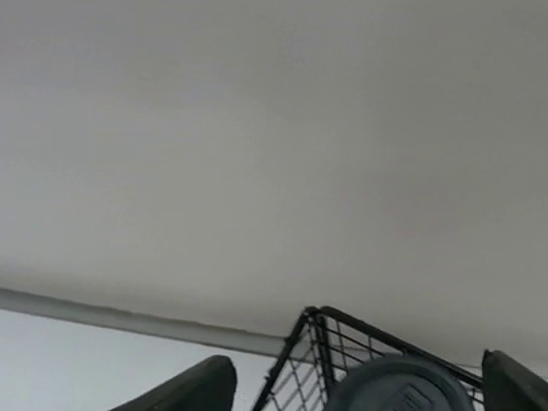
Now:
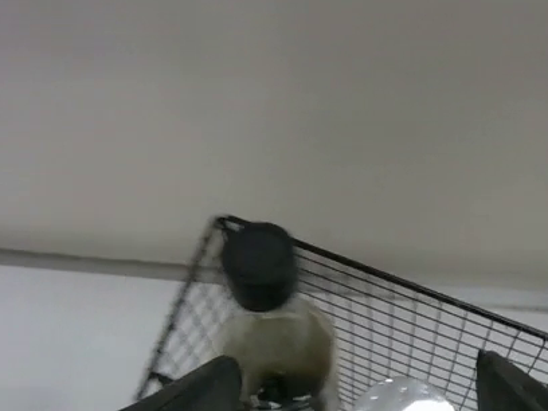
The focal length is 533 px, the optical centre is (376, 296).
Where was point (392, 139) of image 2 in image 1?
[531, 200]
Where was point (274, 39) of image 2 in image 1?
[394, 67]
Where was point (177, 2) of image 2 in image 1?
[276, 16]
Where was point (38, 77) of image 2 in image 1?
[102, 108]
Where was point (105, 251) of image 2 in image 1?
[162, 310]
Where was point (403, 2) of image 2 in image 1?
out of view
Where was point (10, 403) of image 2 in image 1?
out of view
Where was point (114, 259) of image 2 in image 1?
[172, 320]
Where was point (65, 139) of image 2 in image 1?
[127, 181]
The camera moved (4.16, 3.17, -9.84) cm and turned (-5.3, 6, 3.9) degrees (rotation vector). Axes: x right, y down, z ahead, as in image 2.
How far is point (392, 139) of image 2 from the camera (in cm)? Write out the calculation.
Same point in image 1: (531, 200)
Lens distortion: small
Corrected for the turn = (531, 200) rotated by (5.3, -6, -3.9) degrees = (466, 143)
Disparity in x = 466 − 392 = 74 px
Pixels from centre = 466 − 376 = 90 px
Depth = (focal length × move right − pixels from centre × move ahead) ÷ disparity = (533 × 4.16 − 90 × (-9.84)) ÷ 74 = (2217.28 − (-885.6)) ÷ 74 = 3102.88 ÷ 74 = 41.9 cm
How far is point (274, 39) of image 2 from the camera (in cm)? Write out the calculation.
Same point in image 1: (394, 67)
Lens distortion: small
Corrected for the turn = (394, 67) rotated by (5.3, -6, -3.9) degrees = (319, 6)
Disparity in x = 319 − 274 = 45 px
Pixels from centre = 319 − 376 = -57 px
Depth = (focal length × move right − pixels from centre × move ahead) ÷ disparity = (533 × 4.16 − (-57) × (-9.84)) ÷ 45 = (2217.28 − 560.88) ÷ 45 = 1656.4 ÷ 45 = 36.8 cm
